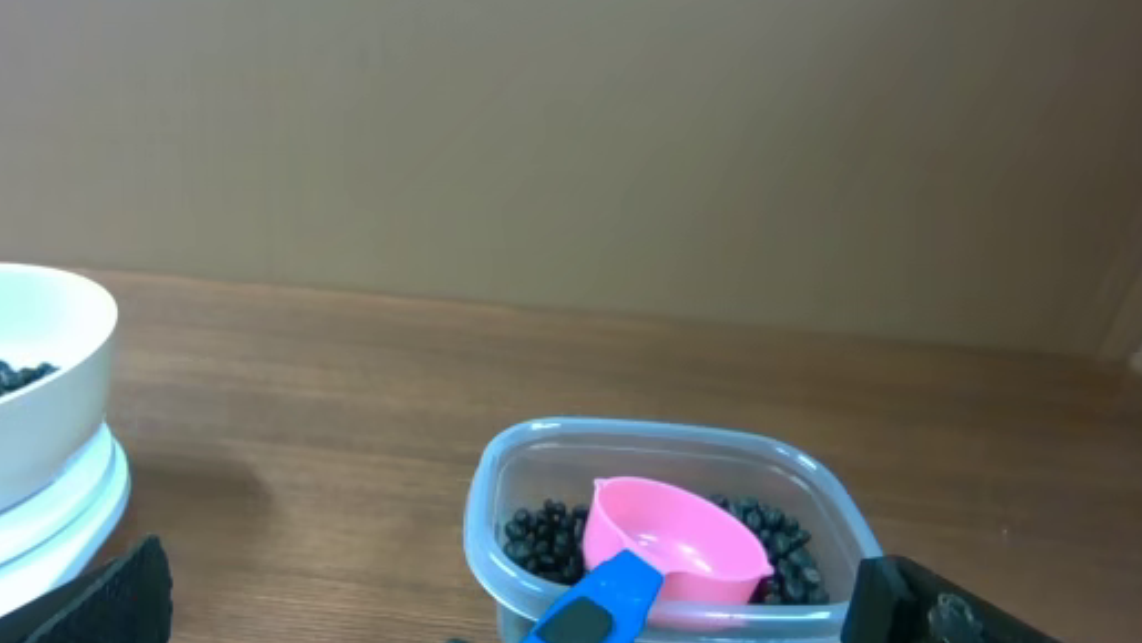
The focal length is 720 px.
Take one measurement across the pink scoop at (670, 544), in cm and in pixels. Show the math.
True size ~ 7.1 cm
Edges: (588, 517), (767, 577)
Size in the image = sqrt((767 - 588)**2 + (577 - 517)**2) = 189 px
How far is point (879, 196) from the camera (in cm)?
58.8
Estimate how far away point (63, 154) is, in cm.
59.6
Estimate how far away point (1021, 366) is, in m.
0.612
